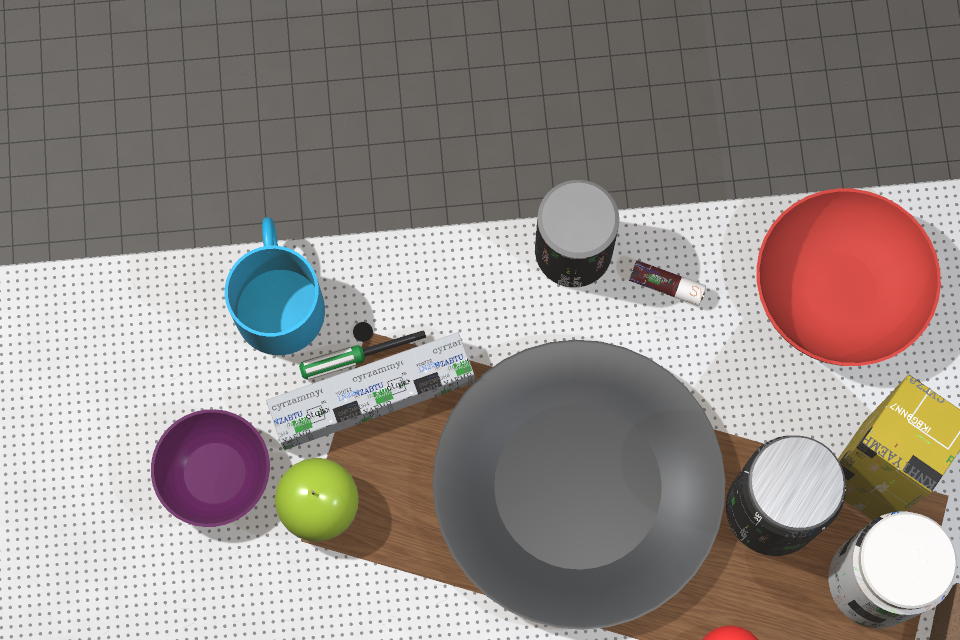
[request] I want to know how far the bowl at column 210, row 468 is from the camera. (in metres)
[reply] 1.84 m
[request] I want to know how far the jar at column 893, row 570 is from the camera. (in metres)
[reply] 1.67 m
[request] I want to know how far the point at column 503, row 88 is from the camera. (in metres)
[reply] 2.81 m
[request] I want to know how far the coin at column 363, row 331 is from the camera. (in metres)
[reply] 1.87 m
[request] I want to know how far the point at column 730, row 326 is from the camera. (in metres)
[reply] 1.87 m
